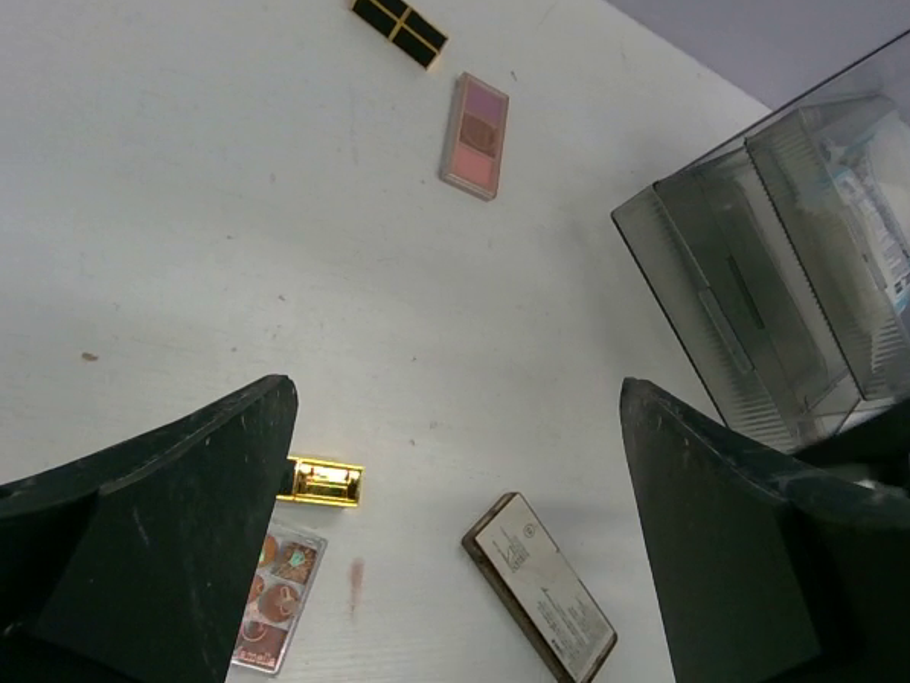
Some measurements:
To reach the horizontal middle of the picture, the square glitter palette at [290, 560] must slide right.
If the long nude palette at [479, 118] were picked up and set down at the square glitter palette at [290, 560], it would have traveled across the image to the left.
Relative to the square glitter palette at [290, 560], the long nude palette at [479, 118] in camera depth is farther.
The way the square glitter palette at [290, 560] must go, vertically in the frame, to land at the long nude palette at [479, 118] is up.
